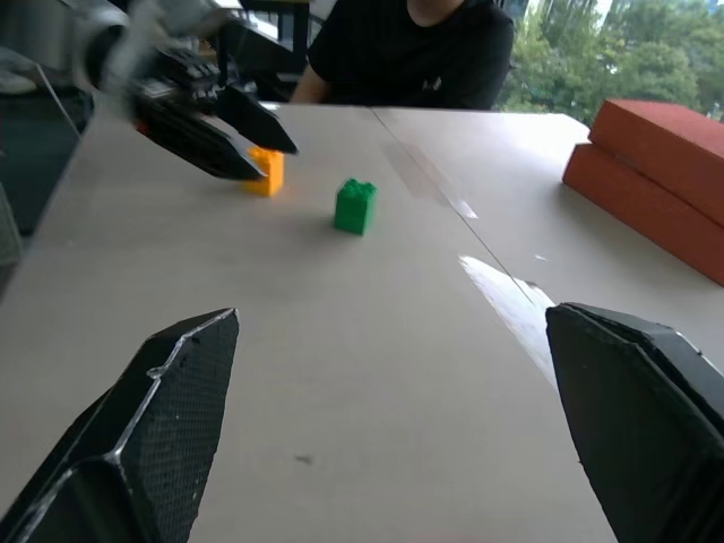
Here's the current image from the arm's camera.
what is distance of the surface at (596, 367) to the camera
Report lengths in m. Digits only.
Answer:
0.079
Could you estimate how far the surface at (189, 144) is from the camera in m? Digits only.
Answer:
0.304
which one closer to camera, the surface at (352, 273) or the surface at (680, 222)?
Answer:
surface at (352, 273)
What is the distance between the surface at (189, 144) and the surface at (596, 367), measured point to point in m? Digits only.
Answer:
0.293
Which sits in front relative to the camera, the surface at (302, 458) or the surface at (576, 213)?
Answer:
surface at (302, 458)
i need the depth for the surface at (171, 61)
Report lengths in m. Digits only.
Answer:
0.305
Can you measure the surface at (302, 458) to the surface at (352, 273) in m? Digits only.
Answer:
0.163
